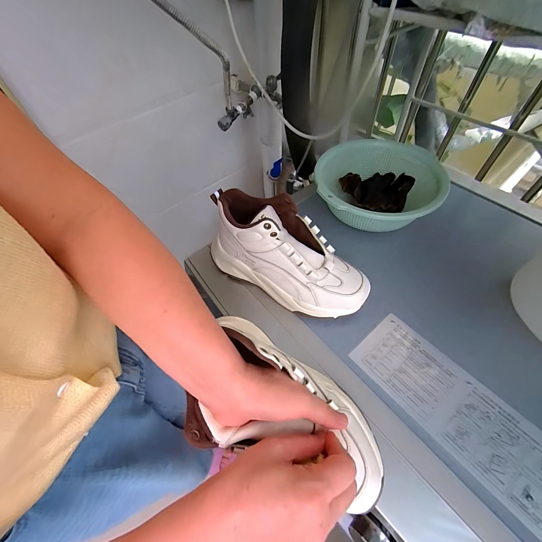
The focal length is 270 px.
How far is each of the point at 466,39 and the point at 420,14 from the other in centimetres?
63.2

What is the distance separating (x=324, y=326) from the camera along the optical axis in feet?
1.31

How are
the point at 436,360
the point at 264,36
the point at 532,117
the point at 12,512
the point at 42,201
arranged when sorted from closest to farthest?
the point at 42,201 < the point at 12,512 < the point at 436,360 < the point at 264,36 < the point at 532,117

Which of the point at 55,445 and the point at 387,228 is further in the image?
the point at 387,228

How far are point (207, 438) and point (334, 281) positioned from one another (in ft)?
0.79

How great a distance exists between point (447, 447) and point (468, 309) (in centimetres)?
20.6

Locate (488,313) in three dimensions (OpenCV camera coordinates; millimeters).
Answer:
(334, 66, 413)

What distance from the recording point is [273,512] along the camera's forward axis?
0.19 metres

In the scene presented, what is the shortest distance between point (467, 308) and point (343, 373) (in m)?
0.23

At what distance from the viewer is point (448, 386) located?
0.34 m

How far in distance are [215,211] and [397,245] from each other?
701mm

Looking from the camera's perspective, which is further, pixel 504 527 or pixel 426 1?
pixel 426 1

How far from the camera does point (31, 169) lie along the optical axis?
0.18m

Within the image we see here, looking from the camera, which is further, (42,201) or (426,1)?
(426,1)

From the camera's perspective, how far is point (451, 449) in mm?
306

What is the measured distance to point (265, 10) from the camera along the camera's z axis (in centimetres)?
67.2

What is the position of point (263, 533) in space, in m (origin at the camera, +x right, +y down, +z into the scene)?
(-0.005, 0.183, 0.188)

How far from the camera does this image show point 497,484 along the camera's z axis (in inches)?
11.23

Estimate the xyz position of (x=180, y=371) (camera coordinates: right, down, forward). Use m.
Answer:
(-0.083, 0.092, 0.244)

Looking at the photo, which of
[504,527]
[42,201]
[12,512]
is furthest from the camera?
[504,527]

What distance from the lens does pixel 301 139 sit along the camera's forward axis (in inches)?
24.01

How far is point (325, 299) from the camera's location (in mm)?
378
